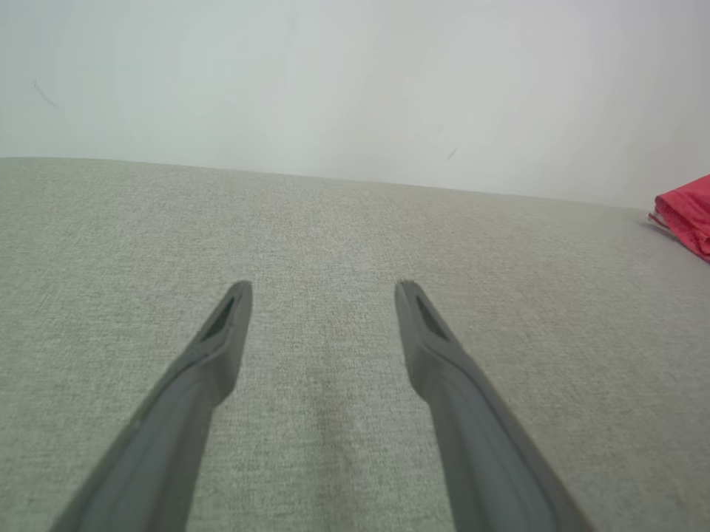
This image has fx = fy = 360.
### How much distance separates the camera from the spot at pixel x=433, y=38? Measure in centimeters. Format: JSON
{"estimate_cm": 45.4}

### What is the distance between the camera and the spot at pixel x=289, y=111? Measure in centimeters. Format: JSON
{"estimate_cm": 46.3}

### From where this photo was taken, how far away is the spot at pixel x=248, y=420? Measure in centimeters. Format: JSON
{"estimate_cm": 13.5}

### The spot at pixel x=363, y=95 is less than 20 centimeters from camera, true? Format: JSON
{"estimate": false}

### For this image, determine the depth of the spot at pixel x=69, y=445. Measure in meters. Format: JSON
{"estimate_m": 0.114}

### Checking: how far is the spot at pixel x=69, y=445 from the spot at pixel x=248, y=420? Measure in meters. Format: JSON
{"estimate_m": 0.062}

